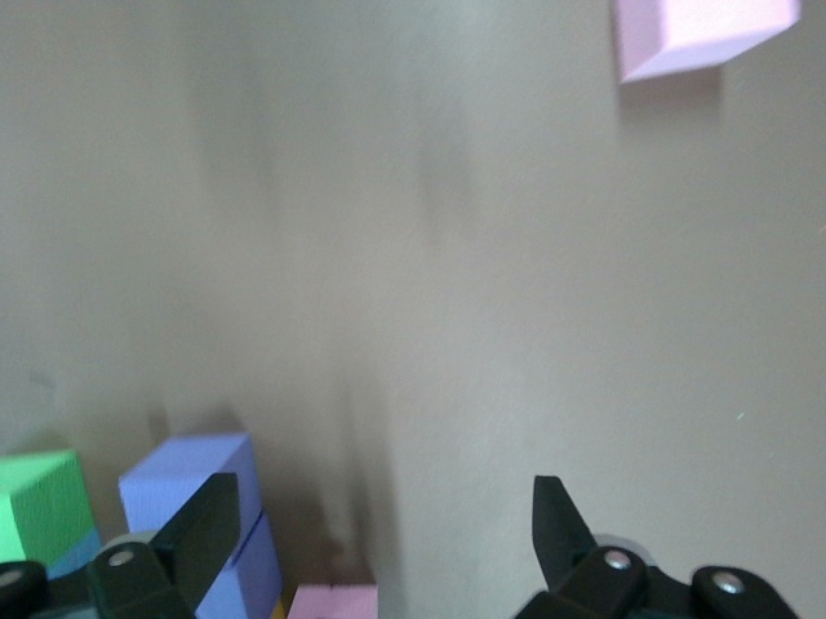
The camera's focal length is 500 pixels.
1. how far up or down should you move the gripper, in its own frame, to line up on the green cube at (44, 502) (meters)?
0.075 m down
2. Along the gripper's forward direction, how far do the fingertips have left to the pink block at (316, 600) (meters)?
0.195 m
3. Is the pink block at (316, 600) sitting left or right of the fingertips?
left
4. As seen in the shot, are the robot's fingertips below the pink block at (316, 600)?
no
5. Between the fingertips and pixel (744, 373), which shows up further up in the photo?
pixel (744, 373)
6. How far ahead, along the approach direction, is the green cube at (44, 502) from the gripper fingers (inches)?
6.1 in
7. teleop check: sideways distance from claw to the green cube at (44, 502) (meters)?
0.235 m left
